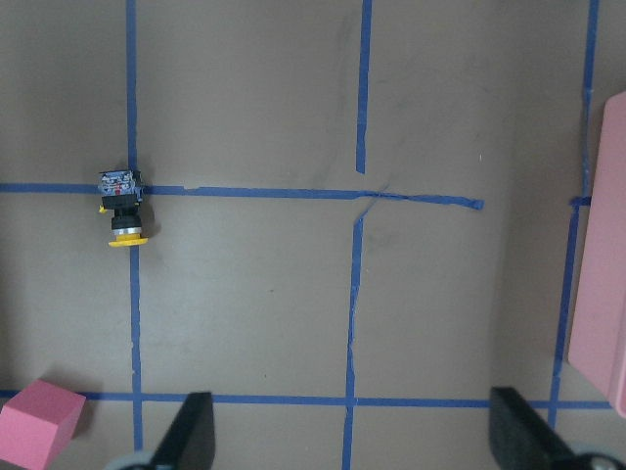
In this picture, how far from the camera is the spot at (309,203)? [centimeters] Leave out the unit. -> 48.9
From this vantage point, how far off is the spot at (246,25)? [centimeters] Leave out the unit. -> 46.4
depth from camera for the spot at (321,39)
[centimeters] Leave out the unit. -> 46.7
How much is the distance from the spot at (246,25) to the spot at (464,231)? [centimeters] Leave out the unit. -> 31.4
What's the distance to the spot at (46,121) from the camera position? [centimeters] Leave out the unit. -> 47.5
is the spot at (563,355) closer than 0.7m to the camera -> yes
